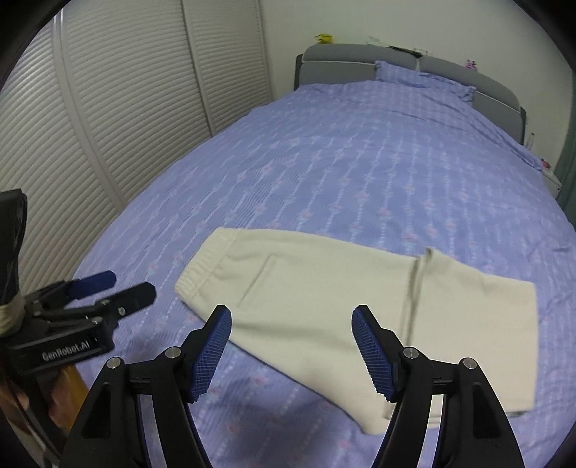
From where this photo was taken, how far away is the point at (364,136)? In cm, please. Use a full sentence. Seen from the camera, the point at (364,136) lies at a depth of 63.1cm.
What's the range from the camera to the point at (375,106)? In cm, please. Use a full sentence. Relative to the camera, the point at (375,106) sits at a depth of 89.5cm.
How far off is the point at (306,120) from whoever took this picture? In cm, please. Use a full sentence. The point at (306,120) sits 77.3cm from the camera.
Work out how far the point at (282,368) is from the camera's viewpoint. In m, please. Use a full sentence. Along the camera's viewing axis, the point at (282,368) is 0.248m out.
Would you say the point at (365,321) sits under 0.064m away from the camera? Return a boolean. false
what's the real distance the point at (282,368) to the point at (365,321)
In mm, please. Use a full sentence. The 3D distance between the point at (282,368) and the point at (365,321) comes to 198mm.
